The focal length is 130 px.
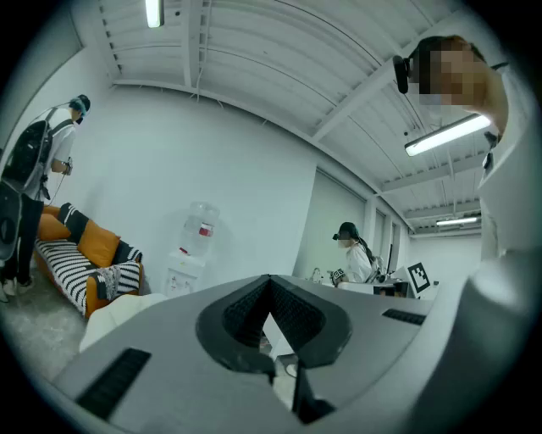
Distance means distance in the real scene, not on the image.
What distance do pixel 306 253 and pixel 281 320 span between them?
180.5cm

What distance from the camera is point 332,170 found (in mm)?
2000

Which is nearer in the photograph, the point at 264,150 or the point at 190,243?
the point at 190,243

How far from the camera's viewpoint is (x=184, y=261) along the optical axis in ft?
2.76

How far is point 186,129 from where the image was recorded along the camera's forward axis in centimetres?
123.4

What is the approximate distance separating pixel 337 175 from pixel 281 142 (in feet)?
3.79

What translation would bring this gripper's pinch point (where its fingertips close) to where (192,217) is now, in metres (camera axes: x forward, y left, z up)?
(0.832, 0.636, 0.034)

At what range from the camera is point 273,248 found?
1.44m

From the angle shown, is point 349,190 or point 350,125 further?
point 349,190

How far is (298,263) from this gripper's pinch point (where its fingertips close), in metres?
1.72

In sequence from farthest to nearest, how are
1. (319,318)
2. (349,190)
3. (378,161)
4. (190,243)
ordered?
(349,190) > (378,161) > (190,243) > (319,318)

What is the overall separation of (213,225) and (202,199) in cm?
37.3

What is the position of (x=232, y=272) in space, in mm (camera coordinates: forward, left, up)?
(1251, 397, -609)

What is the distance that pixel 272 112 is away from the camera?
1.43m

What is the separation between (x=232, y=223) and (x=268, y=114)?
146.1 centimetres

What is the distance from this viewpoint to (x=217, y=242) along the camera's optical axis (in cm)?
124.0

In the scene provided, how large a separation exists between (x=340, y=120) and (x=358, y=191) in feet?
5.38

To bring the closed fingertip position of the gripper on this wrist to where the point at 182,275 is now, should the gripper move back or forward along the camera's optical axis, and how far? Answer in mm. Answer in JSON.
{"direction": "forward", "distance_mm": 722}

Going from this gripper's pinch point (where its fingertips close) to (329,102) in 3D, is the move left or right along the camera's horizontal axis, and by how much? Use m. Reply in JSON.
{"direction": "right", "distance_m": 0.730}

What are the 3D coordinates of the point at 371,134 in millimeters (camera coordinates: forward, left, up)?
(1341, -1438, 1148)

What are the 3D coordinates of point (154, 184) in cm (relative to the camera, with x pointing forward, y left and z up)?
(106.8, 123.6, 33.0)

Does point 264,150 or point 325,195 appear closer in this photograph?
point 264,150

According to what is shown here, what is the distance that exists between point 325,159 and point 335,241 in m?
1.38

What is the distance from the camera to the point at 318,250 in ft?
6.01

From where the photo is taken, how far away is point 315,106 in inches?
50.85

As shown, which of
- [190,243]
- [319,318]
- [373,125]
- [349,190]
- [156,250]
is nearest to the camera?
[319,318]

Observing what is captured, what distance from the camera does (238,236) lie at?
1323mm
